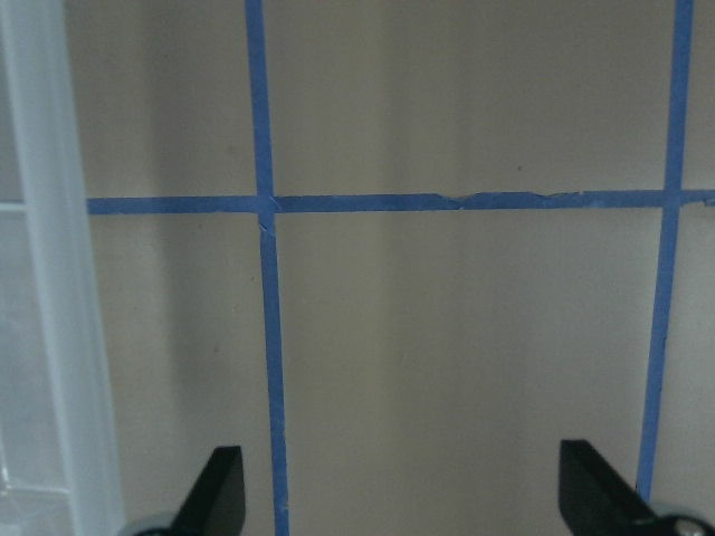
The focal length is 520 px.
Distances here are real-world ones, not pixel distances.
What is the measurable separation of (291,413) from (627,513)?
0.255 meters

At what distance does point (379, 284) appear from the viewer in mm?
320

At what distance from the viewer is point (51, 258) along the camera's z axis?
22.5cm

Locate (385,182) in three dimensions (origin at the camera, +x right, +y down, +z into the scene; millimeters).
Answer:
(15, -51, 307)

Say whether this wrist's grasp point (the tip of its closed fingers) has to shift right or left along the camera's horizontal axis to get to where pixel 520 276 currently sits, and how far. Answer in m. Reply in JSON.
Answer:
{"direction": "right", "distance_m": 0.086}

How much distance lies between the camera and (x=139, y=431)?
13.60 inches

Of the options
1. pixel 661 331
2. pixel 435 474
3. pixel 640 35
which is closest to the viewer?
pixel 640 35

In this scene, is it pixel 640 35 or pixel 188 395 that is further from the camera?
pixel 188 395

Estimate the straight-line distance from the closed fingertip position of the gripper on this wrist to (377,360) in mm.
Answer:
170

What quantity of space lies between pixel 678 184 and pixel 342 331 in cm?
21.8

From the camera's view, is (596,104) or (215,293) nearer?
(596,104)

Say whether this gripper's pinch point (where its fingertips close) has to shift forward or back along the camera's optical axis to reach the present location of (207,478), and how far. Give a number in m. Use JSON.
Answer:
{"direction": "back", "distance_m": 0.034}

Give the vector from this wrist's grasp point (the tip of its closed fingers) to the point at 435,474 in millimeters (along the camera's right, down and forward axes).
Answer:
(38, 79, 185)

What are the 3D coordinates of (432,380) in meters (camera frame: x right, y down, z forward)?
(0.047, 0.072, 0.332)

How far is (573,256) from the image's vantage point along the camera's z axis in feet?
1.027

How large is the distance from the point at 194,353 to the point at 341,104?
0.180m

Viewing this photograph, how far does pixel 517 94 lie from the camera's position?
295mm

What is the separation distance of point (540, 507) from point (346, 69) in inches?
12.08

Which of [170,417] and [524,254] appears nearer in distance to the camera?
[524,254]

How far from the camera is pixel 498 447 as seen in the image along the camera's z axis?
340 mm

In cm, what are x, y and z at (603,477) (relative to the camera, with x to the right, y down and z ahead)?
(5.8, 4.9, 12.2)

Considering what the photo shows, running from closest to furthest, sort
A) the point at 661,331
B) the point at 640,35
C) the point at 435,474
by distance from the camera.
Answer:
the point at 640,35, the point at 661,331, the point at 435,474

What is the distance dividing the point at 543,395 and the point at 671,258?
0.114 metres

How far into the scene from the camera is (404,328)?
0.325 m

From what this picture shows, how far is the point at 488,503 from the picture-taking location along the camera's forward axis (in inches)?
13.72

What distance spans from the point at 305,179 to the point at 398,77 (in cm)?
7.9

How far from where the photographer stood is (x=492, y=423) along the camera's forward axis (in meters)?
0.337
